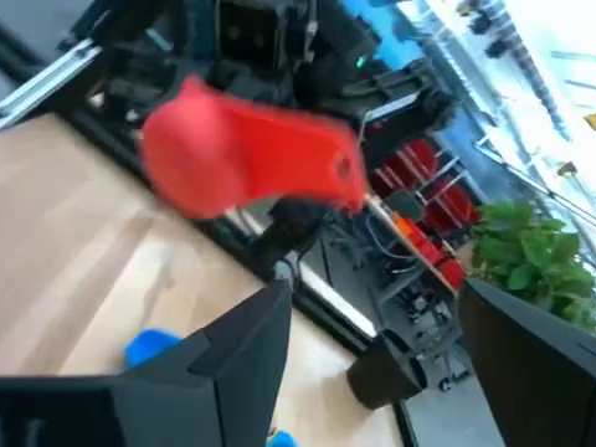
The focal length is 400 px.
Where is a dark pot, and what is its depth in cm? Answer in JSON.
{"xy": [386, 376], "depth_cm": 62.2}
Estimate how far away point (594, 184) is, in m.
4.560
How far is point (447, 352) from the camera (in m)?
3.906
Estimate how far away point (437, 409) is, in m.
3.373
